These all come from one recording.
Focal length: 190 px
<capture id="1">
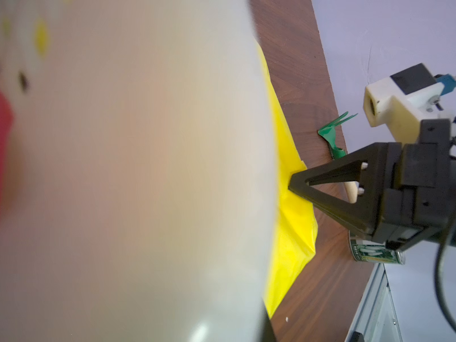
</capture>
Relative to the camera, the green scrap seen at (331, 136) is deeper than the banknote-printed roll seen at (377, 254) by 5.1 centimeters.
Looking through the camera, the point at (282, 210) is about 18.3 centimeters away.
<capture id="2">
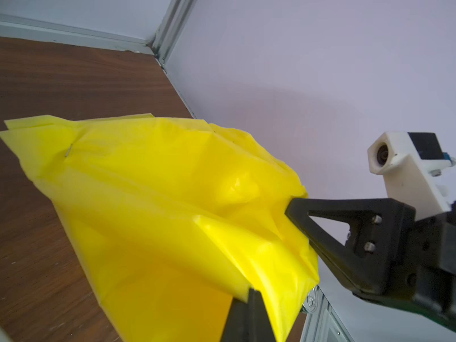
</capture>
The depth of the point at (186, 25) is 43.8 centimeters.
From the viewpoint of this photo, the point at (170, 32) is 44.9 centimeters away.
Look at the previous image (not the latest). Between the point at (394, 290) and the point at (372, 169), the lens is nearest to the point at (372, 169).
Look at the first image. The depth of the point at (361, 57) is 33.8 centimeters.
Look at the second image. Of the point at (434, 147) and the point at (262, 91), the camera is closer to the point at (434, 147).
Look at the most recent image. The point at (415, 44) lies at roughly 25.3 centimeters from the camera.
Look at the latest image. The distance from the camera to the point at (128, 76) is 41.5 centimeters.
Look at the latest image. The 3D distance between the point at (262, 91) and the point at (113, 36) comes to 31.5 centimeters.
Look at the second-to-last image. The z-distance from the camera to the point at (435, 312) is 31.8 centimeters.
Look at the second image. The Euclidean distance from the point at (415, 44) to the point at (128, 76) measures 48.7 centimeters.
